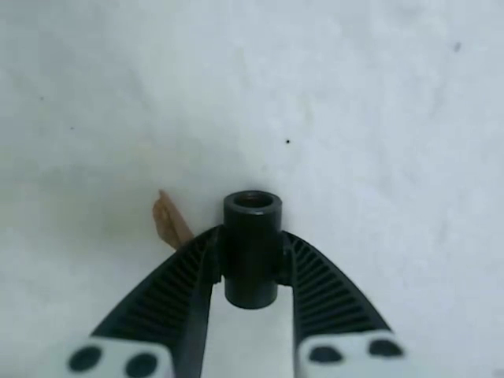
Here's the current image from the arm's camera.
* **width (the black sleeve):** 1.7 centimeters
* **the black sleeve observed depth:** 10.7 centimeters
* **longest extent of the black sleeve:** 3.9 centimeters
